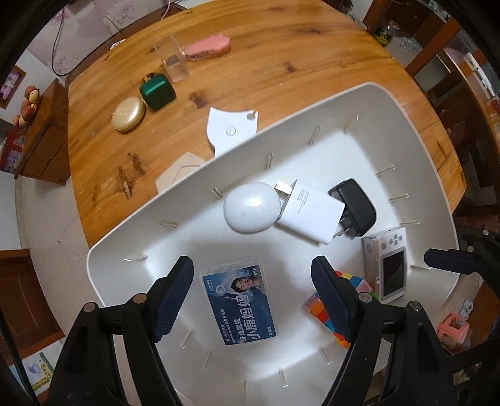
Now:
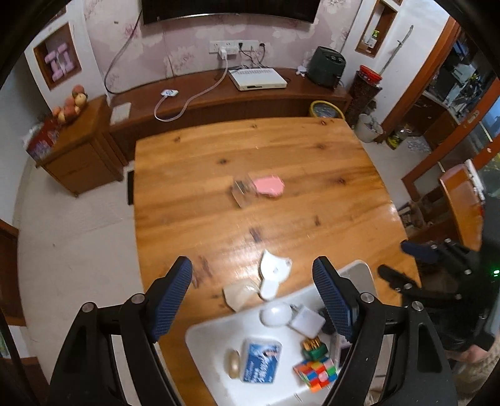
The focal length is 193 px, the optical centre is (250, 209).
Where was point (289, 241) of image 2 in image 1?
[252, 95]
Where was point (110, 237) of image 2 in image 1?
hidden
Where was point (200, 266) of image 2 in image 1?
[130, 165]
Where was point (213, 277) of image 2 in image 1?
[147, 173]
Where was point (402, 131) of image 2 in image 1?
[388, 27]
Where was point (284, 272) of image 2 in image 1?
[246, 129]
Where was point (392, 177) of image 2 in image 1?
hidden
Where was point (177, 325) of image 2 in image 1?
hidden
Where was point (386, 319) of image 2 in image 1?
on the gripper
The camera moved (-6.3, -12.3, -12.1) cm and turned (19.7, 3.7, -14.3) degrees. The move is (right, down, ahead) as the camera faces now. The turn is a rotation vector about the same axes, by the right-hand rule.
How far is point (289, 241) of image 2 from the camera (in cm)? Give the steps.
In image 1: (252, 95)
Lens distortion: too large to triangulate
Depth by eye ≈ 36.3 cm
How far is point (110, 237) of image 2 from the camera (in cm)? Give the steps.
In image 1: hidden, so can't triangulate
Depth by eye ≈ 90.5 cm
